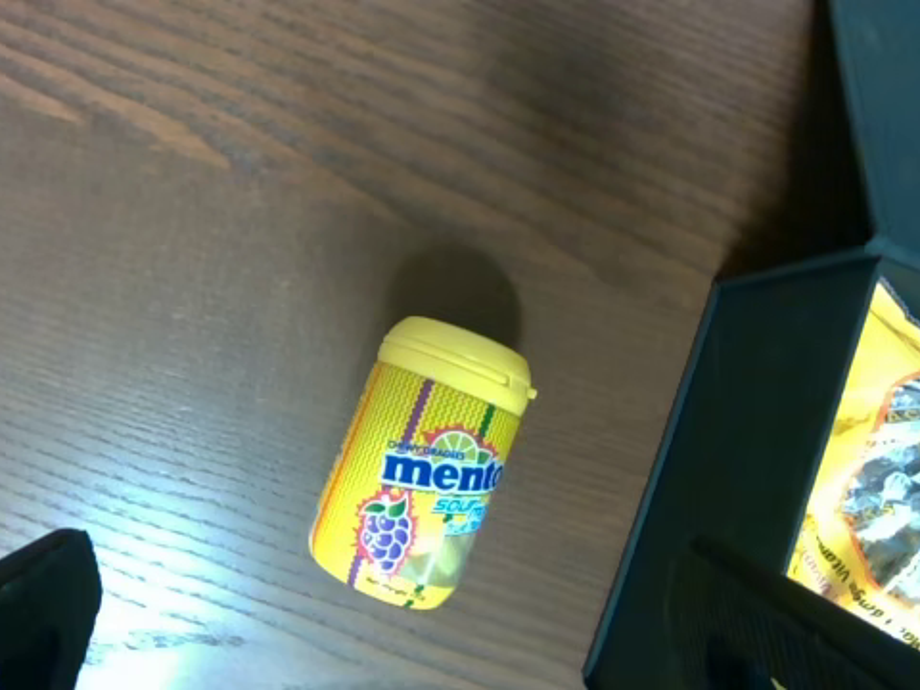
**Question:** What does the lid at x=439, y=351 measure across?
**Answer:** 0.7 inches

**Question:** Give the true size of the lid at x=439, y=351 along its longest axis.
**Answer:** 2.1 inches

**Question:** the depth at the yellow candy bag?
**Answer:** 8.0 inches

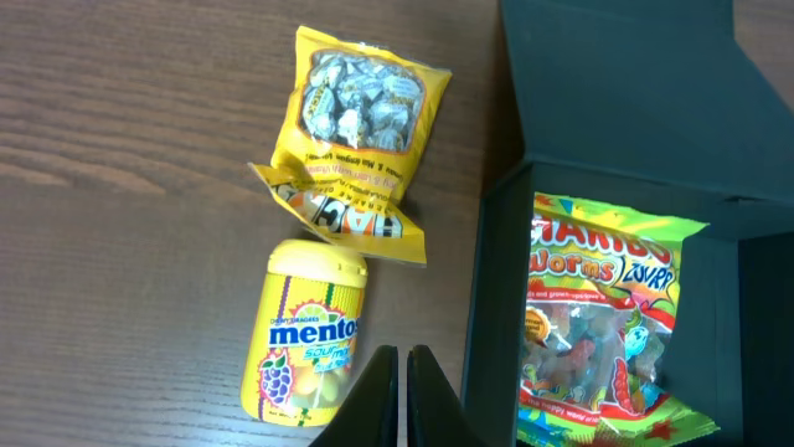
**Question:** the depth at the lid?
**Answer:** 8.3 inches

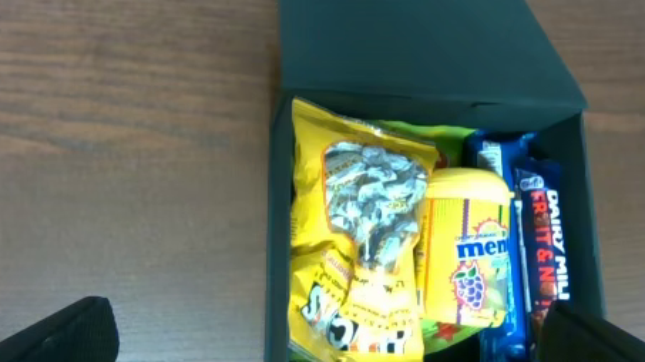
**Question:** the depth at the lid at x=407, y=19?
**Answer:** 12.5 inches

